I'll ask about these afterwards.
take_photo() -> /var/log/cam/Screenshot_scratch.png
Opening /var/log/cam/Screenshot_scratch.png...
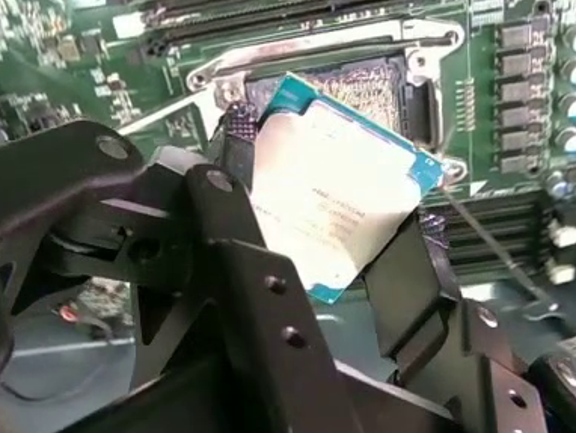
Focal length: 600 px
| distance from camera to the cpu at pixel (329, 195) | 146 millimeters. |
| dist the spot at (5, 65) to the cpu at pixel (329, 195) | 152 millimeters. |
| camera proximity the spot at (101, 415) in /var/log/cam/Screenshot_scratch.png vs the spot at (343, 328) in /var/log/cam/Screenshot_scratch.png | The spot at (101, 415) in /var/log/cam/Screenshot_scratch.png. |
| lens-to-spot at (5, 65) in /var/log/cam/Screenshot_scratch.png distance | 227 millimeters. |
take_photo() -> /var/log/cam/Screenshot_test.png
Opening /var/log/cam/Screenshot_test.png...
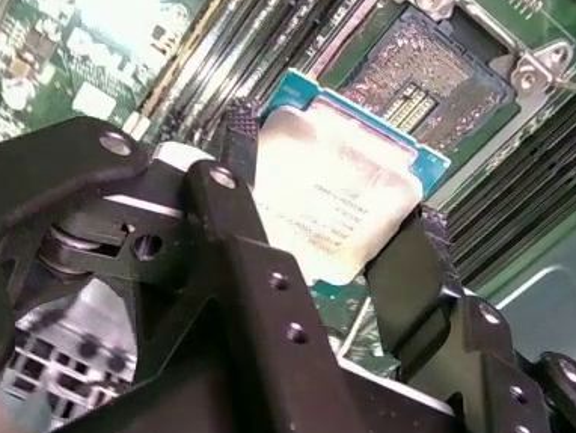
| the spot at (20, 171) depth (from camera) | 86 millimeters. |
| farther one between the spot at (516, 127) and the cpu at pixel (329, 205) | The spot at (516, 127). |
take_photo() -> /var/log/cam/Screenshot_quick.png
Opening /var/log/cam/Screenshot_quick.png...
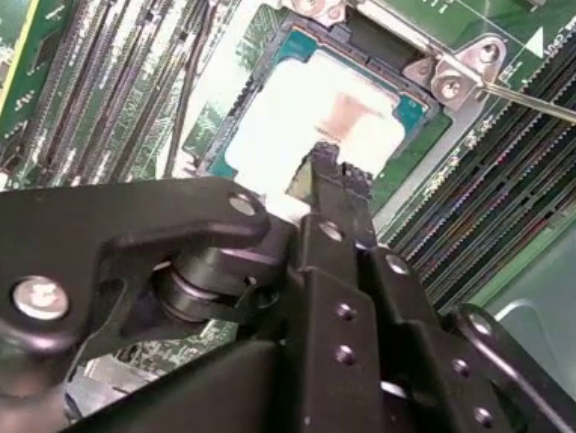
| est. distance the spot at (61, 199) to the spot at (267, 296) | 43 millimeters. |
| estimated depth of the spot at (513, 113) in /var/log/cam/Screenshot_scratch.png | 227 millimeters. |
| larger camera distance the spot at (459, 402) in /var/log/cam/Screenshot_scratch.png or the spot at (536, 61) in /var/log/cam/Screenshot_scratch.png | The spot at (536, 61) in /var/log/cam/Screenshot_scratch.png. |
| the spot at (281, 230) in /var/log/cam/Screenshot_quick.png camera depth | 120 millimeters. |
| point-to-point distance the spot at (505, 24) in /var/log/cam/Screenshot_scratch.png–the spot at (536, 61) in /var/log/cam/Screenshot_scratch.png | 20 millimeters. |
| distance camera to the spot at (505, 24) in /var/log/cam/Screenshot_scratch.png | 212 millimeters. |
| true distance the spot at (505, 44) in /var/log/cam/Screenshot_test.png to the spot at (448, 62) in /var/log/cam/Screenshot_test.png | 19 millimeters. |
